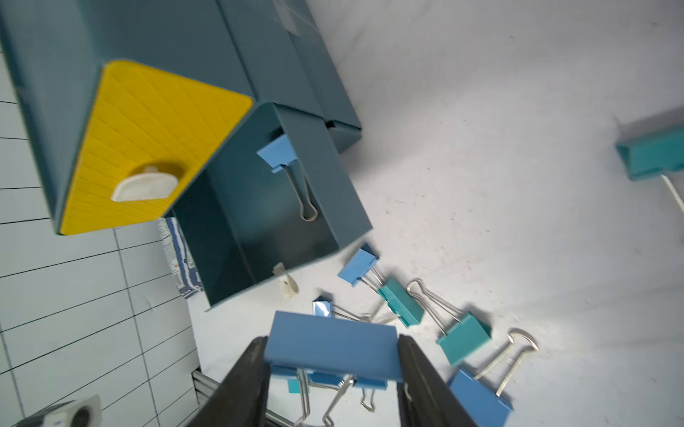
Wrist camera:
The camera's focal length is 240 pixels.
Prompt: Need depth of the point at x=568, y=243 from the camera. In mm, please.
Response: Depth: 192 mm.

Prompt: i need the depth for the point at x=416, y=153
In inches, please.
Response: Somewhere near 9.7 in.

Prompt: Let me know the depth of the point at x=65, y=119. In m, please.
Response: Roughly 0.127 m.

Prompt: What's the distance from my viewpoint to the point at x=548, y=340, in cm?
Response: That's 20.8 cm.

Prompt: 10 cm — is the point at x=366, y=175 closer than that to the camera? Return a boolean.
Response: false

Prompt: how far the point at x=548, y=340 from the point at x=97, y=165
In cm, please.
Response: They're about 35.6 cm apart.

